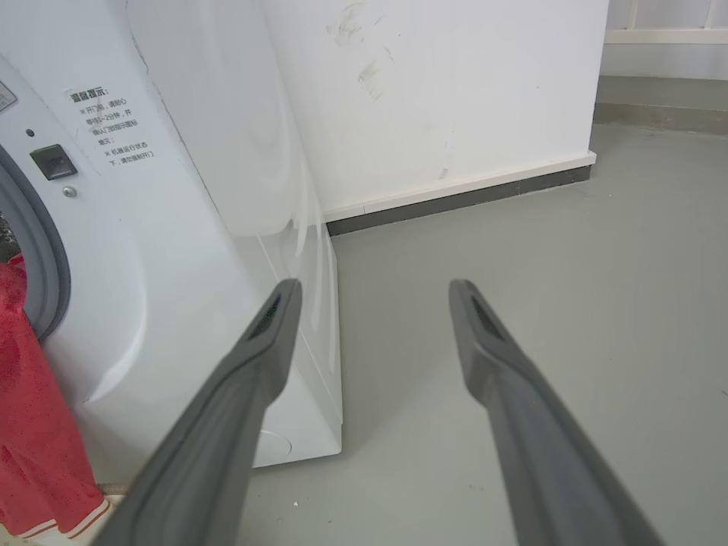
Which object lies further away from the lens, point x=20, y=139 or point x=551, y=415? point x=20, y=139
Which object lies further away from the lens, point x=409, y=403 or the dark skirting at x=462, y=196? the dark skirting at x=462, y=196
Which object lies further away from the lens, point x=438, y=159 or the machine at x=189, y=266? point x=438, y=159
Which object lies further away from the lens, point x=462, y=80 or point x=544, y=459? point x=462, y=80
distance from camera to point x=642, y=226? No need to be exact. 0.80 m
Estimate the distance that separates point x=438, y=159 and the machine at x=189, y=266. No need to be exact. 0.74 m
